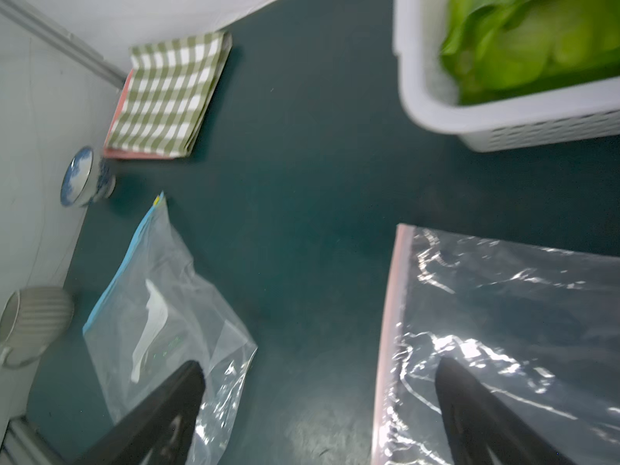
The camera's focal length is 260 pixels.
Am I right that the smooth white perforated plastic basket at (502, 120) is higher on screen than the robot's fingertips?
Yep
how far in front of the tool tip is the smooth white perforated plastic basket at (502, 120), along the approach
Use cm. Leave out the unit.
9
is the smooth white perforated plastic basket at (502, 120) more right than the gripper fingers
Yep
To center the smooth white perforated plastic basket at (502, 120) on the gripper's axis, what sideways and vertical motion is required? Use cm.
right by 10, then up by 7
